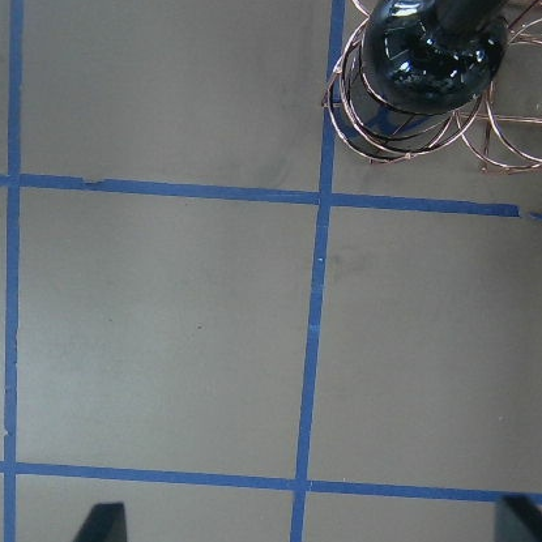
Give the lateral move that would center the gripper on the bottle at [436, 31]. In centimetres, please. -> 6.8 cm to the right or so.
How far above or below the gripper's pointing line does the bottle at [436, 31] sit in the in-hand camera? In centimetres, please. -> 16.5 cm up in the tool frame.
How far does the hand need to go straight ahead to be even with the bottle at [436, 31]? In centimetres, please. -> About 13.0 cm, forward only.
